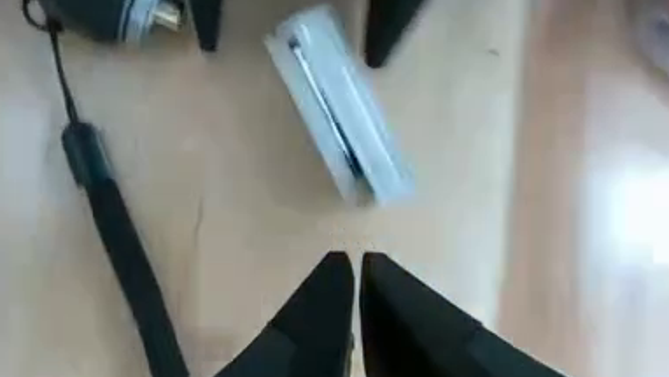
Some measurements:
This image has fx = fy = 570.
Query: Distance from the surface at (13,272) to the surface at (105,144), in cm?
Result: Approximately 3.9cm
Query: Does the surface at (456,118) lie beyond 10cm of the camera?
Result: Yes
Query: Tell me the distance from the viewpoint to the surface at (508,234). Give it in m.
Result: Approximately 0.177m
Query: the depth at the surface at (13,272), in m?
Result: Approximately 0.138m
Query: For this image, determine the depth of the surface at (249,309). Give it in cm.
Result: Approximately 15.3cm
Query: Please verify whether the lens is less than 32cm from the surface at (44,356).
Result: Yes
